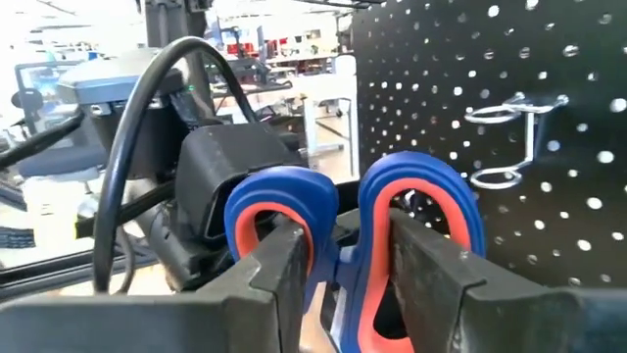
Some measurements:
depth reading for the spot at pixel 76,335	3.6 centimeters
the spot at pixel 507,263-the spot at pixel 461,180 closer to camera	the spot at pixel 461,180
range to the spot at pixel 371,268	9.9 centimeters
